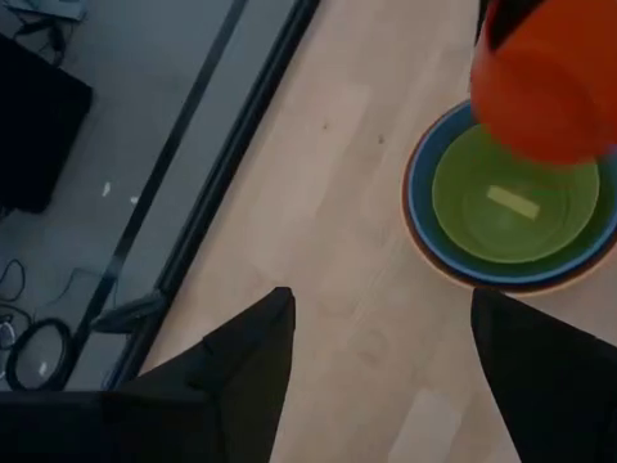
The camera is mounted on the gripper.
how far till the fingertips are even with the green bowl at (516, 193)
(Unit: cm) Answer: approximately 24.8 cm
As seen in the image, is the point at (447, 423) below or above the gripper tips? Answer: below
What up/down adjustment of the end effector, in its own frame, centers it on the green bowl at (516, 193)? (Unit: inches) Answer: 1.2 in down
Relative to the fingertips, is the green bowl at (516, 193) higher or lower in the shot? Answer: higher
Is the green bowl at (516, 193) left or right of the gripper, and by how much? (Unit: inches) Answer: 5.1 in to the right
